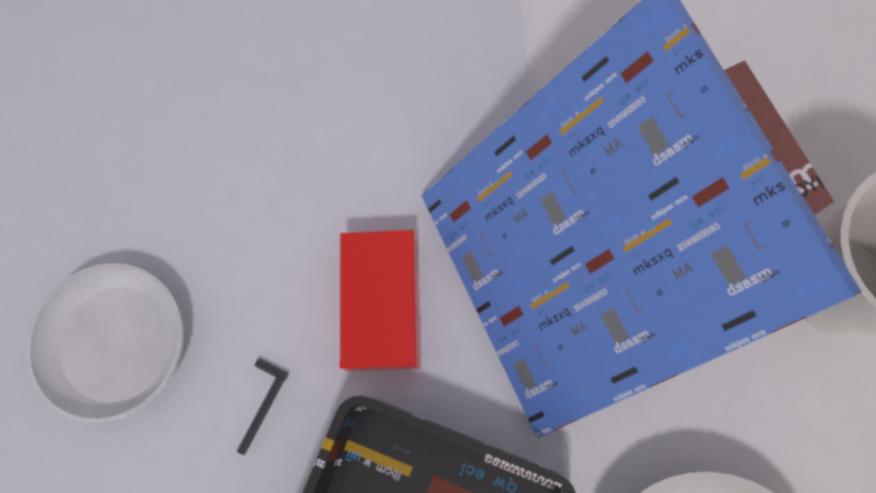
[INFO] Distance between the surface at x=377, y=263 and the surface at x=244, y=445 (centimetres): 11.0 cm
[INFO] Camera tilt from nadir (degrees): 14°
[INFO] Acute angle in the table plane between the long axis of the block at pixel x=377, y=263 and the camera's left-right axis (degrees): 88°
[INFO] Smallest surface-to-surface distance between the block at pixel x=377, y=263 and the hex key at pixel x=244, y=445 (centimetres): 2.9 cm
